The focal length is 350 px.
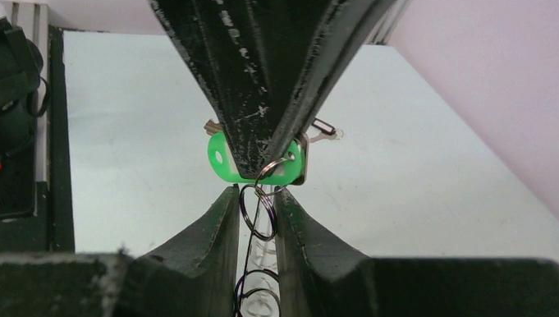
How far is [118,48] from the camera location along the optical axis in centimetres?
54.5

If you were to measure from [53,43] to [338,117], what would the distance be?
466 mm

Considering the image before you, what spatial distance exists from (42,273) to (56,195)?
1.288 feet

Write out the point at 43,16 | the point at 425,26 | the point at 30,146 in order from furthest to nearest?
the point at 425,26, the point at 43,16, the point at 30,146

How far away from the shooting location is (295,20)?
0.09 meters

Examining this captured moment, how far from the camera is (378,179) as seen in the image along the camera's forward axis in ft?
1.75

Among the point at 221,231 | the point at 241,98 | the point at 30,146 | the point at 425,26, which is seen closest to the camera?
the point at 221,231

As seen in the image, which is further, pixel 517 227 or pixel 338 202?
pixel 517 227

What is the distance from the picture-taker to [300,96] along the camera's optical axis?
0.10m

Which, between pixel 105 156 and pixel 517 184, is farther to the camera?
pixel 517 184

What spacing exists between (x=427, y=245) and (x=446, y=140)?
0.853 feet

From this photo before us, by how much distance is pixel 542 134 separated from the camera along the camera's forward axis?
62.0 centimetres

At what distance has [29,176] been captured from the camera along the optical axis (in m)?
0.35

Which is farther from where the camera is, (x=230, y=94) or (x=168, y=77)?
(x=168, y=77)

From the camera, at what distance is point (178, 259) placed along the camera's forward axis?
0.07 metres

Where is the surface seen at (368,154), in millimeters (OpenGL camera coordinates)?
(139, 6, -563)

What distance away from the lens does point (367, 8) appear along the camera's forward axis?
87 mm

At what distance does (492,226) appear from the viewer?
54.3cm

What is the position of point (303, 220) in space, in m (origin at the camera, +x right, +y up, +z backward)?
(0.007, -0.018, -0.103)

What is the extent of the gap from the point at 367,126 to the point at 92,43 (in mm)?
468

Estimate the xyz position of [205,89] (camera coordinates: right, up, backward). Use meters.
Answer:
(-0.026, 0.024, -0.121)

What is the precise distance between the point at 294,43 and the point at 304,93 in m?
0.01
